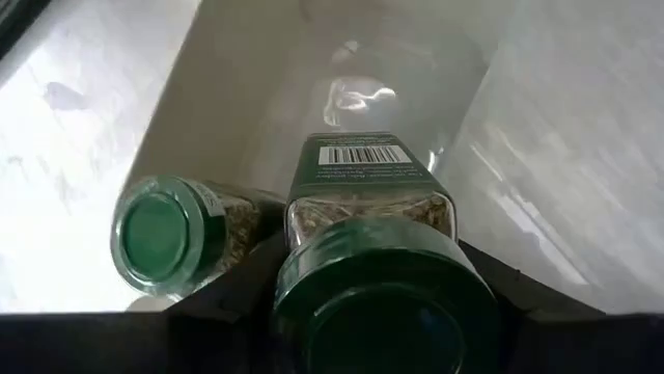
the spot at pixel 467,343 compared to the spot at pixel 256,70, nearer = The spot at pixel 467,343.
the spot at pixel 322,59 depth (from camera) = 22.5 cm.
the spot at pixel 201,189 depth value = 12.3 cm.
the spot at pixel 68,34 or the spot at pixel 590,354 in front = The spot at pixel 590,354.
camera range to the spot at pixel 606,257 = 17.0 cm.
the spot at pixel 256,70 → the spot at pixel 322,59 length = 4.4 cm.
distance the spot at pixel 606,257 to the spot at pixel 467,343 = 15.6 cm.
